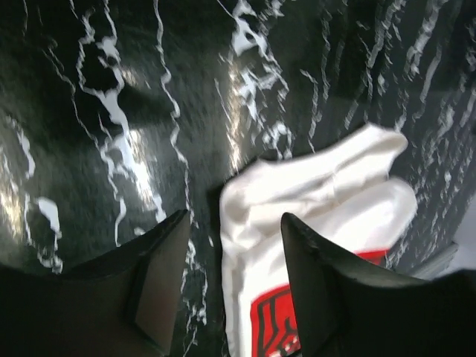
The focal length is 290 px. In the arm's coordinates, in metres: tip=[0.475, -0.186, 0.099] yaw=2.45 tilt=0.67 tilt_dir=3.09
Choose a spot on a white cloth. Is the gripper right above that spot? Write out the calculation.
White cloth: at (338, 189)
Spot straight below the gripper: (173, 160)
Error right in the picture ≈ 0.182 m
Error up in the picture ≈ -0.071 m
Picture right, in the arm's axes = (cos(yaw), sin(yaw)) = (cos(2.45), sin(2.45)) = (-0.770, 0.638)
Picture up, in the arm's axes = (-sin(yaw), cos(yaw)) = (-0.638, -0.770)
Move = error right · picture right + error up · picture up = 0.182 · (-0.770, 0.638) + (-0.071) · (-0.638, -0.770) = (-0.095, 0.171) m
Goal = tip + move = (0.475, -0.186) + (-0.095, 0.171) = (0.380, -0.015) m
Length of the move = √((-0.095)² + 0.171²) = 0.196 m
Lined up (within 0.02 m)? 0.196 ≥ 0.02, so no
